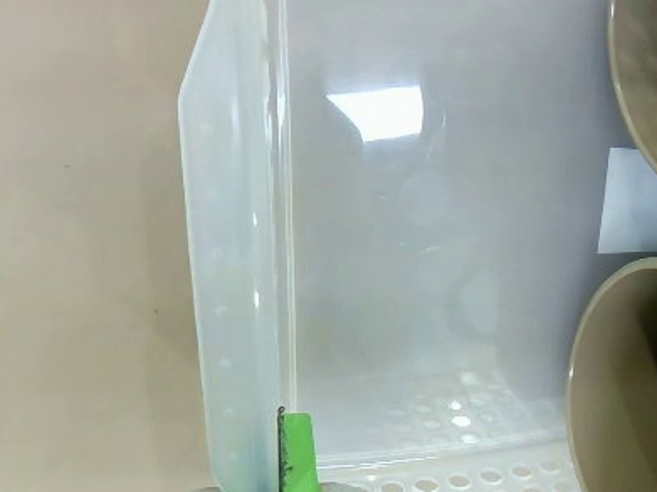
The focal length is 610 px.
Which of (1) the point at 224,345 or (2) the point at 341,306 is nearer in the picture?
(1) the point at 224,345

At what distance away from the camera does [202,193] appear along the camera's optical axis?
0.10m

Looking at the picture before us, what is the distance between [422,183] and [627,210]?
0.249 feet

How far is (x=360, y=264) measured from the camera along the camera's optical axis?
18.9 cm

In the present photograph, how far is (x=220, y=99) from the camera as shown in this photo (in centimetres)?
9.6

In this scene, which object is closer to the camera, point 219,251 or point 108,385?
point 219,251

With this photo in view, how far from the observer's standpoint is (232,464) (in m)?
0.10

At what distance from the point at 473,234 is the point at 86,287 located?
0.12 metres

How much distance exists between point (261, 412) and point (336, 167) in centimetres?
8.8

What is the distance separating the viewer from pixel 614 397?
191 millimetres

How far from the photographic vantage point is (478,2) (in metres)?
0.17

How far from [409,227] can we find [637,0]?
0.335ft

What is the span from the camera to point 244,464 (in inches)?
4.13

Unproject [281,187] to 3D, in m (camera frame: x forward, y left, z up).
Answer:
(0.174, 0.013, 0.017)

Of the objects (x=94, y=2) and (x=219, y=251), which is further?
(x=94, y=2)

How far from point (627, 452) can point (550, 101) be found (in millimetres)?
117

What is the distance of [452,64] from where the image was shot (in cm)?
17.1

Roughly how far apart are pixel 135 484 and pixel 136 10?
16.4 centimetres

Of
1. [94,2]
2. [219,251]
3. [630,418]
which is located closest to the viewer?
[219,251]

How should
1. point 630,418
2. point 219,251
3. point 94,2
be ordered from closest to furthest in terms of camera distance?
point 219,251
point 94,2
point 630,418

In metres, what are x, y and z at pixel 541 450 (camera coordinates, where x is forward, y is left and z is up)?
(0.217, -0.084, -0.077)

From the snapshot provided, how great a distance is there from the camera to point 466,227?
19.0 cm

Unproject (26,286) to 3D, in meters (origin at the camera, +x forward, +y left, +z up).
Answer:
(0.178, 0.096, -0.012)
